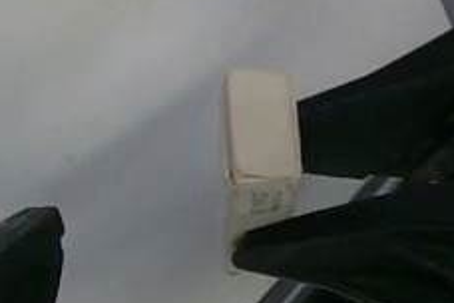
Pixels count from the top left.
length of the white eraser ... 0.038 meters
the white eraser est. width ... 0.018 meters
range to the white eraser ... 0.189 meters
